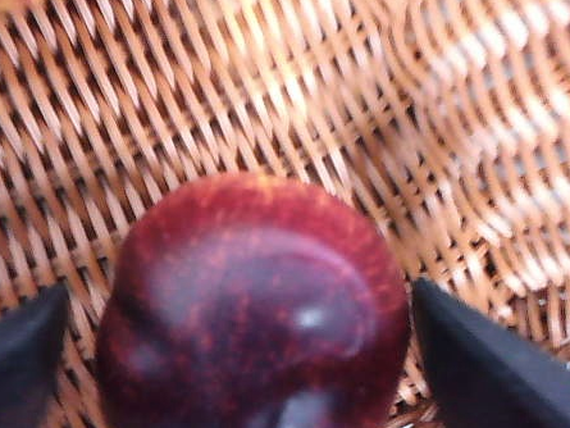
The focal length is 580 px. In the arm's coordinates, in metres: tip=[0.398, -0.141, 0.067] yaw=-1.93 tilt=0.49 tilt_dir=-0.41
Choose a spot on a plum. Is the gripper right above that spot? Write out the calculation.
Plum: at (254, 321)
Going straight down, the gripper lands at: (246, 297)
Offset right in the picture: about 0.001 m
Offset up in the picture: about 0.000 m
Picture right, in the arm's axes = (cos(yaw), sin(yaw)) = (cos(-1.93), sin(-1.93)) = (-0.352, -0.936)
Picture up, in the arm's axes = (-sin(yaw), cos(yaw)) = (0.936, -0.352)
Move = offset right * picture right + offset up * picture up = 0.001 * (-0.352, -0.936) + 0.000 * (0.936, -0.352) = (0.000, -0.001) m
New position = tip + move = (0.398, -0.141) + (0.000, -0.001) = (0.398, -0.142) m
Length of the move = sqrt(0.000^2 + (-0.001)^2) = 0.001 m
Lined up (within 0.02 m)? 0.001 < 0.02, so yes
